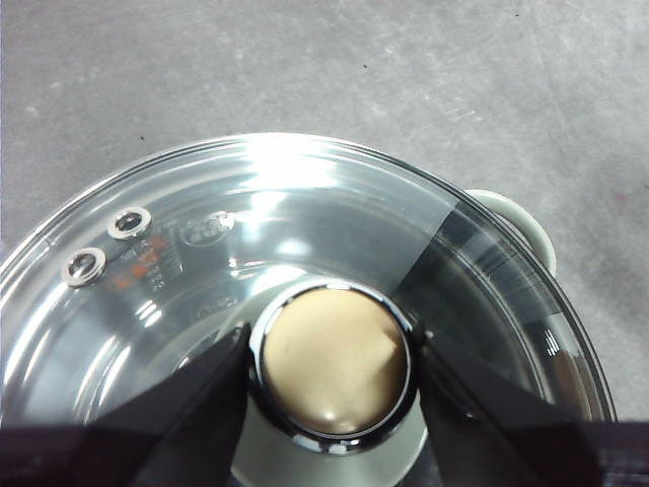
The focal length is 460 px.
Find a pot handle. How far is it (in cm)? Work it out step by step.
Location: (499, 203)
Opposite edges: (485, 190), (556, 259)
Apparent span = sqrt((556 - 485)^2 + (259 - 190)^2) = 99 px
Real span ≈ 5.0 cm
Depth = focal length * real span / apparent span = 460 * 5.0 / 99 = 23.2 cm
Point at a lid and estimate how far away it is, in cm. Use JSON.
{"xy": [140, 273], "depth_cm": 20.7}
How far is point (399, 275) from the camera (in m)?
0.229
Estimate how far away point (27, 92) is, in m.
0.378
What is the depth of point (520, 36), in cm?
52.2
